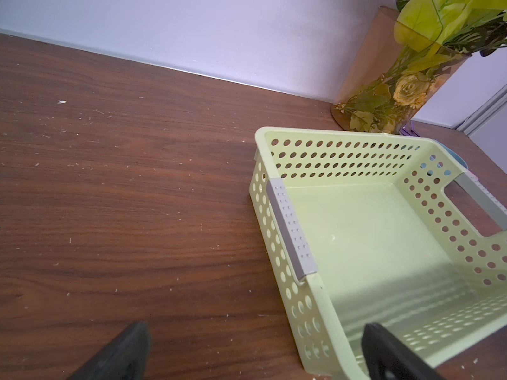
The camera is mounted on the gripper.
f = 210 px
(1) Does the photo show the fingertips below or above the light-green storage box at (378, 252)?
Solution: The fingertips appear below the light-green storage box at (378, 252) in the photo.
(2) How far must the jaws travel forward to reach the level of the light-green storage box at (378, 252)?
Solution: 6.3in in the pointing direction.
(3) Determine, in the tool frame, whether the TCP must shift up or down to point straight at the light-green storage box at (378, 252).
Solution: You'd move down.
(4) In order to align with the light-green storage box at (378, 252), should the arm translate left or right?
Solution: It's right for the light-green storage box at (378, 252).
